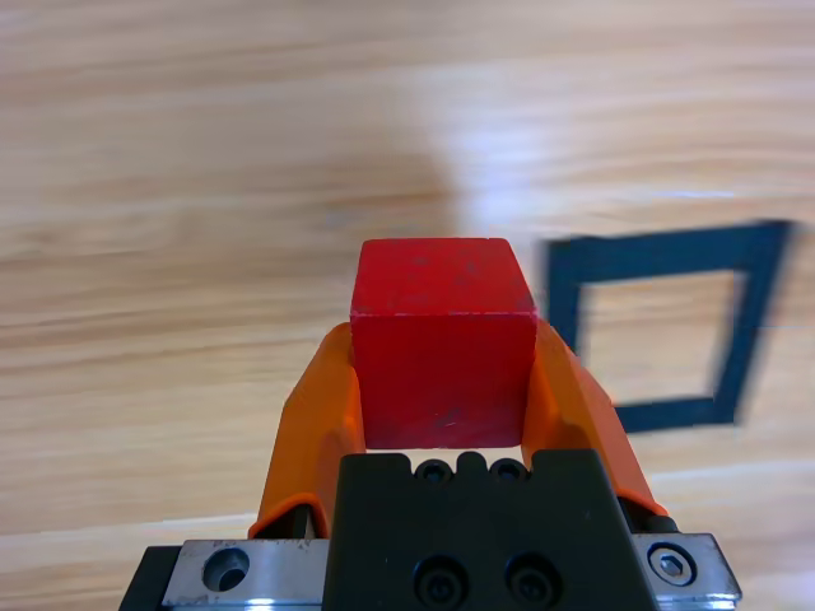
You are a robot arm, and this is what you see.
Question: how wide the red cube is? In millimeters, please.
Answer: Best guess: 40 mm.

